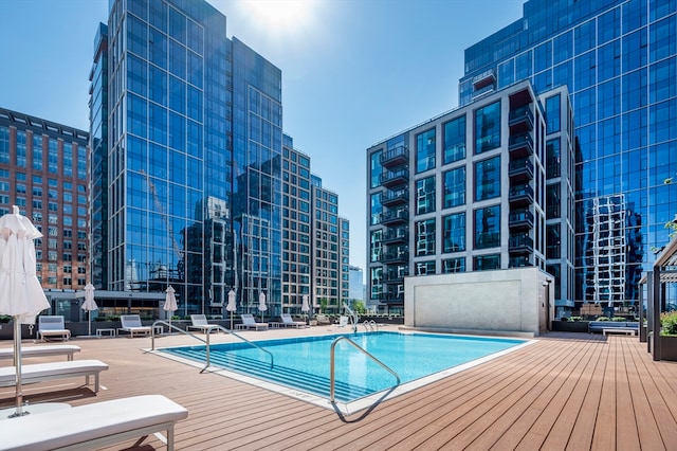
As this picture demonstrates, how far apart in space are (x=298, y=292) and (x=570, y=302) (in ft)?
165

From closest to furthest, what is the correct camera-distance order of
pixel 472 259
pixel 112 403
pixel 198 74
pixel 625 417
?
pixel 112 403 → pixel 625 417 → pixel 472 259 → pixel 198 74

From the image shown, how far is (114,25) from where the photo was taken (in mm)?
49656

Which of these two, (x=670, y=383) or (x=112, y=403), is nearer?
(x=112, y=403)

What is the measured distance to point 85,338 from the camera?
14.3 m

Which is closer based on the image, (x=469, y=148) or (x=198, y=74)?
(x=469, y=148)

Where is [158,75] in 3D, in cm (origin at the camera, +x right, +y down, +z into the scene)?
(-2423, -2011, 4897)

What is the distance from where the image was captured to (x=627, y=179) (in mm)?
41625

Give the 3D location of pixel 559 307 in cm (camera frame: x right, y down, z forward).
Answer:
(2210, 822, 3653)

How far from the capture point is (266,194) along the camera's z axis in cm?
6494

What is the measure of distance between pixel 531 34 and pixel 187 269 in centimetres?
6001

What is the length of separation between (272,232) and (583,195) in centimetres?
4675

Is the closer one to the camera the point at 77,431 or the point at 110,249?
the point at 77,431

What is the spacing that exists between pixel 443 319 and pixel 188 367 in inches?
601

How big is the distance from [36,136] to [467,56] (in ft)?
272

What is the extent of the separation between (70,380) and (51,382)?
11.2 inches

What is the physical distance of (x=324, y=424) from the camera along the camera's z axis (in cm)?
412

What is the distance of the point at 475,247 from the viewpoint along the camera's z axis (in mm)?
30234

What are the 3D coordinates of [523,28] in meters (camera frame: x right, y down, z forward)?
(28.07, -30.00, 55.44)

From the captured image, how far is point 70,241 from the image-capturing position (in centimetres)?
7356

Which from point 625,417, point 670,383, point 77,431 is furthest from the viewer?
point 670,383

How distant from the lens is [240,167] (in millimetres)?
60312

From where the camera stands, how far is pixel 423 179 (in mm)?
34125
